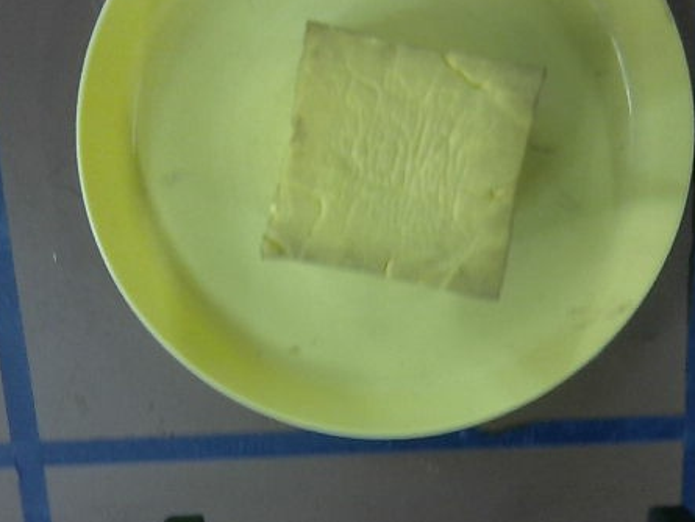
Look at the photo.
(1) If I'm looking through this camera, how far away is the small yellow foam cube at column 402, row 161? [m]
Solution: 0.174 m
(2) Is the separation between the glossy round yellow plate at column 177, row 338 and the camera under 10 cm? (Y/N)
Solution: N
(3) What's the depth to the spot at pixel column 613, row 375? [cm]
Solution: 24.7 cm
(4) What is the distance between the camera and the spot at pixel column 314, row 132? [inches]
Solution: 6.8 in
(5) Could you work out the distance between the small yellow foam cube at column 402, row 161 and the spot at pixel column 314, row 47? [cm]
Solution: 3.4 cm
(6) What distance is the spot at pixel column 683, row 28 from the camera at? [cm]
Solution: 22.2 cm
